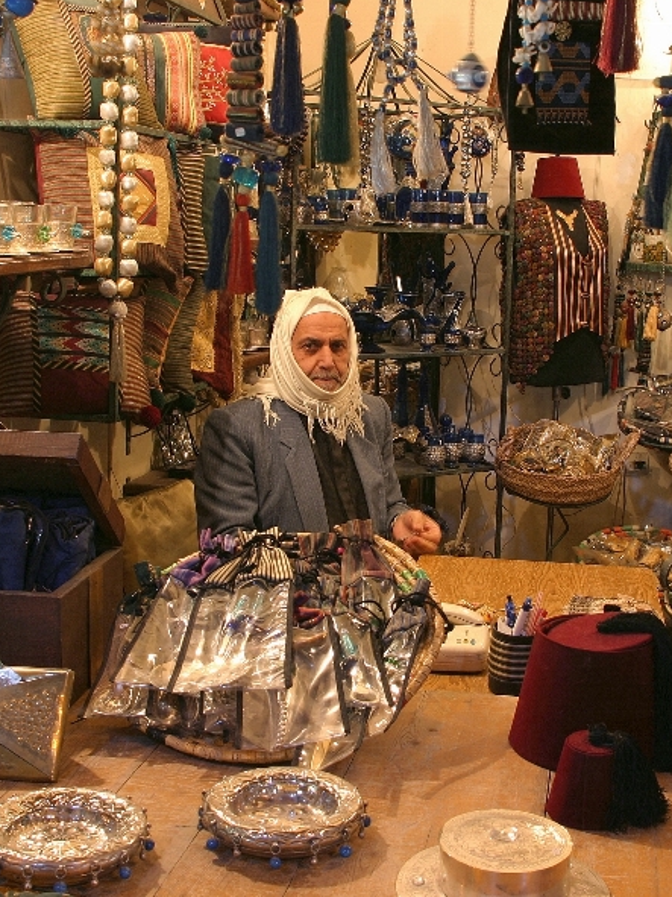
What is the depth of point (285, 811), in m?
1.488
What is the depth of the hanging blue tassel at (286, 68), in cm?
227.0
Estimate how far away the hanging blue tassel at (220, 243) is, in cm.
267.0
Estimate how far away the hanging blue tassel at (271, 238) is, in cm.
261.9
